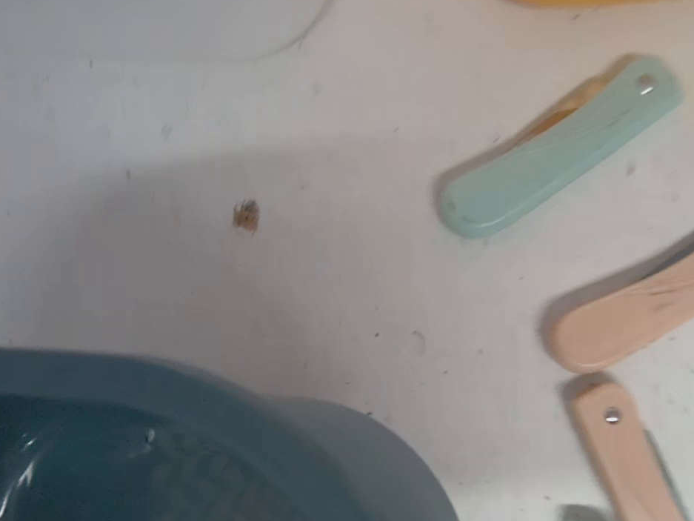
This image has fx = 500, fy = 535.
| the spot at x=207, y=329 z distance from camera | 19.0 centimetres |
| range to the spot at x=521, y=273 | 17.8 centimetres |
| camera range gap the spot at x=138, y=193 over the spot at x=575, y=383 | 3.6 centimetres |
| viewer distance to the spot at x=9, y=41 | 21.6 centimetres |
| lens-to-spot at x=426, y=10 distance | 20.1 centimetres |
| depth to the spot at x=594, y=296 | 17.3 centimetres |
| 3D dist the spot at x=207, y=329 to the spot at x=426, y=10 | 14.0 centimetres |
